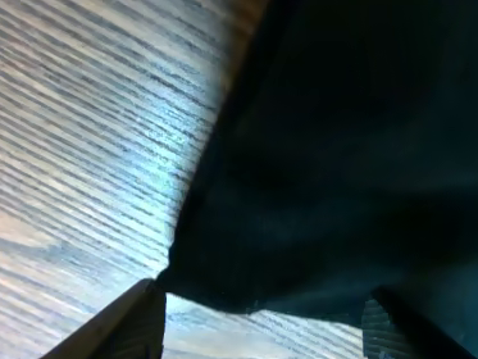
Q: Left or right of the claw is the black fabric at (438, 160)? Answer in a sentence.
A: With the gripper as reference, the black fabric at (438, 160) sits to the right.
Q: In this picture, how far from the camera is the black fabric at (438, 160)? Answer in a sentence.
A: The distance from the camera to the black fabric at (438, 160) is 7.5 cm.
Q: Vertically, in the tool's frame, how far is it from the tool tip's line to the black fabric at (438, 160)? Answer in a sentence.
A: On the wrist cam picture, the black fabric at (438, 160) is away from where the fingers aim, vertically, by 3.8 cm up.
